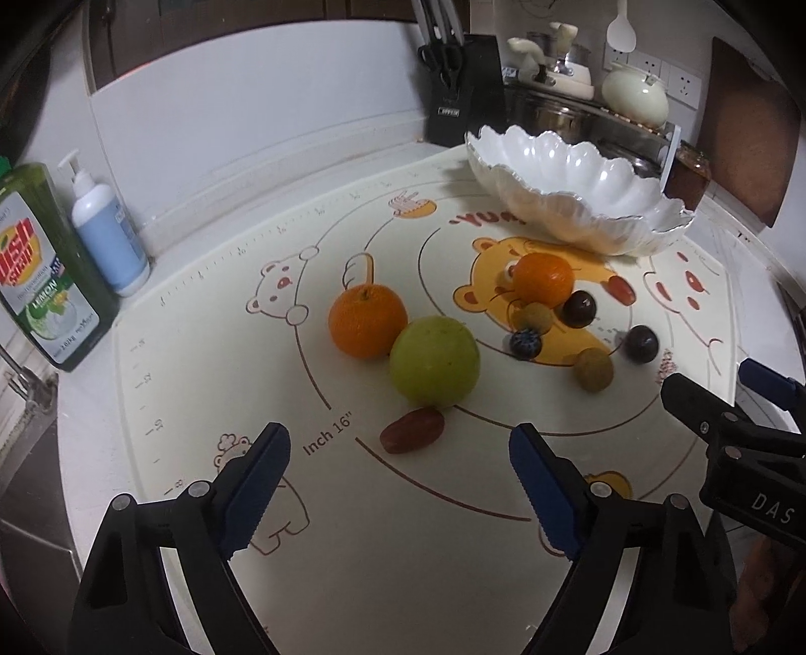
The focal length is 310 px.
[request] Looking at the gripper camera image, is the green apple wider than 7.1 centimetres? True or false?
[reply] False.
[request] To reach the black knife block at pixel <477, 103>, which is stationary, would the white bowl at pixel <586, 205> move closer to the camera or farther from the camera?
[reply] farther
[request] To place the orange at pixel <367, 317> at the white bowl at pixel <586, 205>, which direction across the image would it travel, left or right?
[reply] right
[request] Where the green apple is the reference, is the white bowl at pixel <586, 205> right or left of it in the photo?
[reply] right
